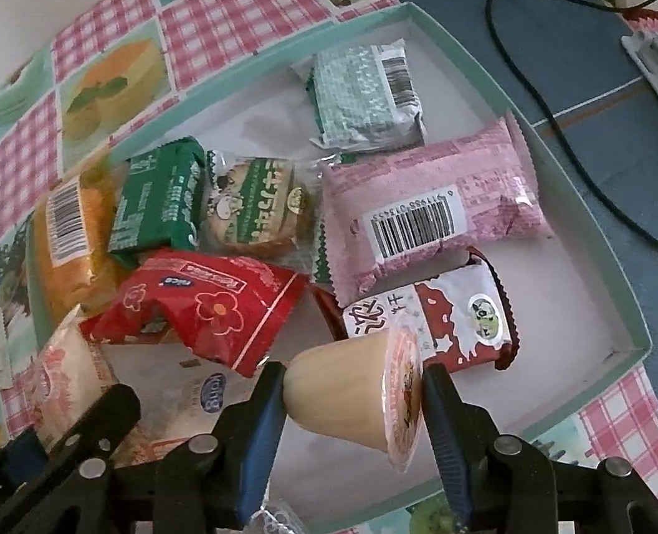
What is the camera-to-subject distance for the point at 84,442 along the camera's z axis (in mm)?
103

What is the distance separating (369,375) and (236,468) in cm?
4.0

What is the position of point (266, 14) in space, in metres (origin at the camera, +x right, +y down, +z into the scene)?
(-0.051, -0.195, 0.246)

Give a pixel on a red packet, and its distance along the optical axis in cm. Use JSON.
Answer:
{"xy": [207, 312], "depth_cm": 13.2}

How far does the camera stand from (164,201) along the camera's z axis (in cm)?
17.7

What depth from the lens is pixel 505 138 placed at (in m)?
0.152

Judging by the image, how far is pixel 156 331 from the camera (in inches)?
5.65

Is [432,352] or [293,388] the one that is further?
[432,352]

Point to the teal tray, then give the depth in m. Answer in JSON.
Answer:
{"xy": [576, 205], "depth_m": 0.147}

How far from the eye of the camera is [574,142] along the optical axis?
0.182m

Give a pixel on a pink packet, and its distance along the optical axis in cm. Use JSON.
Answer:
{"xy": [431, 212], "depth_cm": 14.7}

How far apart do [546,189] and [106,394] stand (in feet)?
0.724

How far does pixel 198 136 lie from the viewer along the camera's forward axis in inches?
8.73

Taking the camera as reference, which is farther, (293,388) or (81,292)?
(81,292)

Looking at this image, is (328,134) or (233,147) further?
(233,147)

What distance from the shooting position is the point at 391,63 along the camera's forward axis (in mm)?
178

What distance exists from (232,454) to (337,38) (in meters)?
0.218

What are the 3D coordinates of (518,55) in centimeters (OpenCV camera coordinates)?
(12.2, -14.1, 20.1)

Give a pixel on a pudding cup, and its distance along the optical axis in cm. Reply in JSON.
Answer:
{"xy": [350, 393], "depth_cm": 9.3}

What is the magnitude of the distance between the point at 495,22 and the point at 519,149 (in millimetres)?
134

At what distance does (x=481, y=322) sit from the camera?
143 mm
